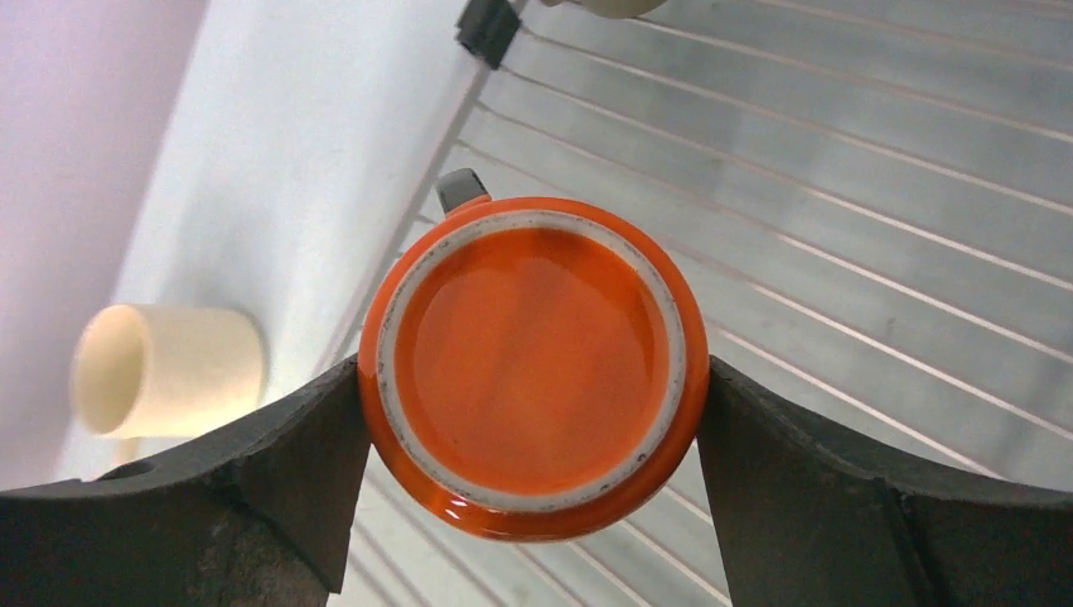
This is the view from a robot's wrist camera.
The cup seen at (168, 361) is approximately 3.5 inches in width.
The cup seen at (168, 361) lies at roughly 14.1 inches from the camera.
